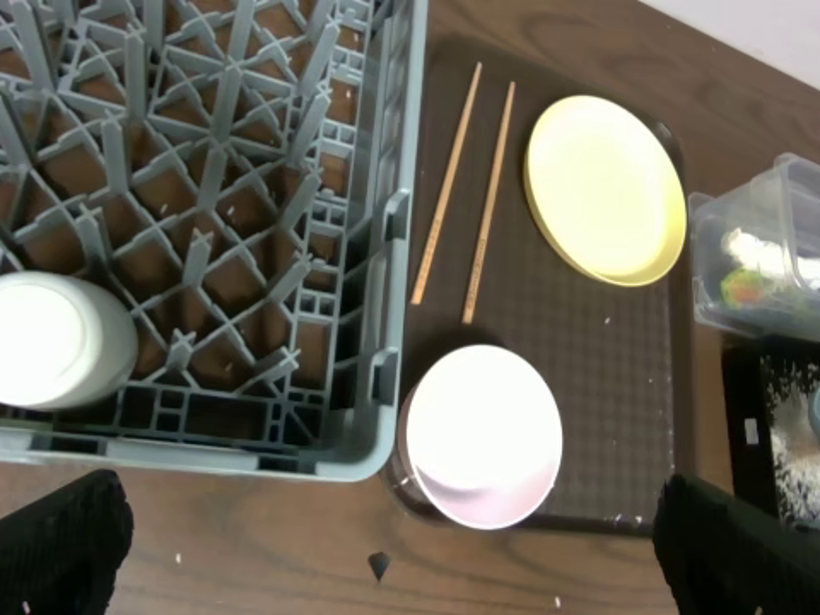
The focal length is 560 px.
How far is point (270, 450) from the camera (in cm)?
34.8
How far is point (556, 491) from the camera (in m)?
0.43
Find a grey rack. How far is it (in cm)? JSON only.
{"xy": [151, 146], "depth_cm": 36.5}
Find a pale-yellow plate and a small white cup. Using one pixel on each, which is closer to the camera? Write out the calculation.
Pale-yellow plate: at (603, 181), depth ≈ 52.2 cm
Small white cup: at (41, 335), depth ≈ 23.3 cm
Depths: 23.3 < 52.2
Answer: small white cup
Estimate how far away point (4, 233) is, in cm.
30.2
